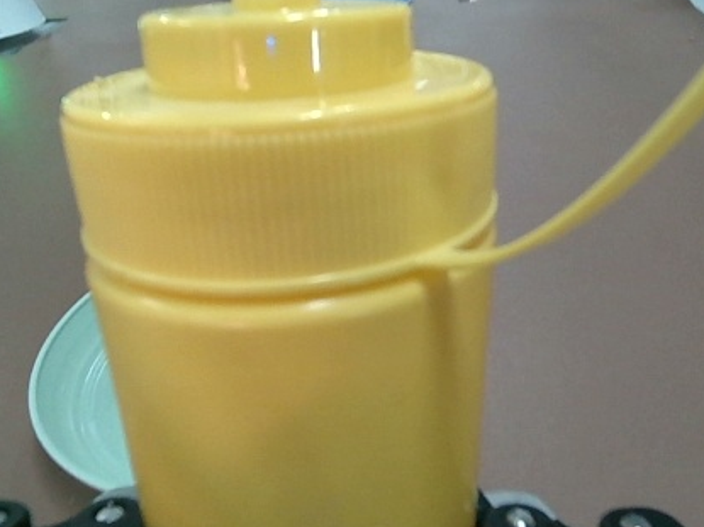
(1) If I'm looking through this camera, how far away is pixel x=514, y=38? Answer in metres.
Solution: 0.770 metres
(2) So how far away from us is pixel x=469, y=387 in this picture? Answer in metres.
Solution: 0.095 metres
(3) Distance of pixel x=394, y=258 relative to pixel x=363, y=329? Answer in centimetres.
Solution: 0.9 centimetres
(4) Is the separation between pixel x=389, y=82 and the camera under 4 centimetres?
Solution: no
